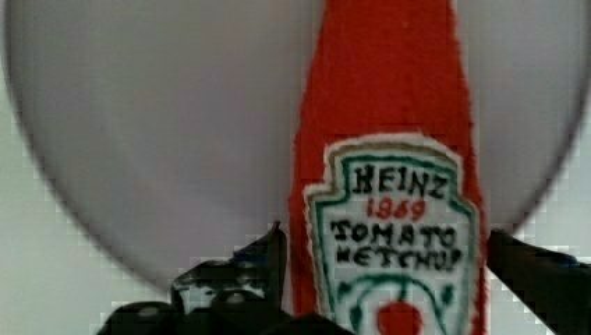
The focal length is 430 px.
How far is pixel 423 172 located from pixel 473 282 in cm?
4.4

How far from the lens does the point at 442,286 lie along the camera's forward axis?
6.12 inches

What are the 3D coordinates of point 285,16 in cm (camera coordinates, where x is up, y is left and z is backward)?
(6.1, 0.7, -18.0)

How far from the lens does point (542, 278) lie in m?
0.135

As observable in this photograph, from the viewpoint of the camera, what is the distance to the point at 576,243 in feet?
0.615

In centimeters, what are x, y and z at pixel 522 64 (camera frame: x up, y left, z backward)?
(4.1, -9.2, -18.0)

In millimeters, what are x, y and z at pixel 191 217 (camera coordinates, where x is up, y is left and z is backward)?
(-24, 47, -187)

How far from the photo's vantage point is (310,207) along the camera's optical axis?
16.0cm

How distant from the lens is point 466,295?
0.156 m

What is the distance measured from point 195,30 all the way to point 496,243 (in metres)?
0.146

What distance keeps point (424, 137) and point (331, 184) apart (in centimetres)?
3.7

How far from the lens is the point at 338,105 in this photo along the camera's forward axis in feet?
0.517

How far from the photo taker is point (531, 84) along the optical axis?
0.596 feet

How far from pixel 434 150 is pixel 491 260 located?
0.156ft

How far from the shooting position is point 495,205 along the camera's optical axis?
0.186 metres

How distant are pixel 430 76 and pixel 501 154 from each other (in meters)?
0.057

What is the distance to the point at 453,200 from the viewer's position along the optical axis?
15.5 cm
